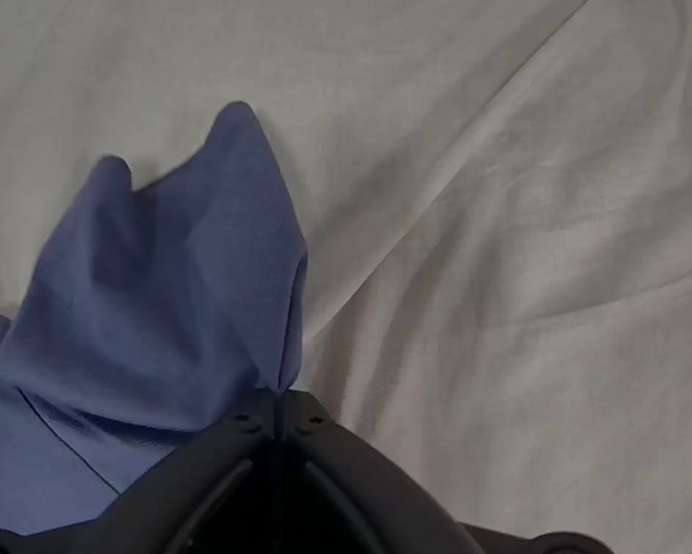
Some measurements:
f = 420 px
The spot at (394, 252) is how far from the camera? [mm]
203
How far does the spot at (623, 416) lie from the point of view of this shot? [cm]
18.9
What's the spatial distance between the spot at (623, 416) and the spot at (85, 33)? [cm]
44.2
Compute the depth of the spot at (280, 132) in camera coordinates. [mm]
223
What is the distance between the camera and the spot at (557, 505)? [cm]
17.4
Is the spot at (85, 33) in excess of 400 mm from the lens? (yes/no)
No
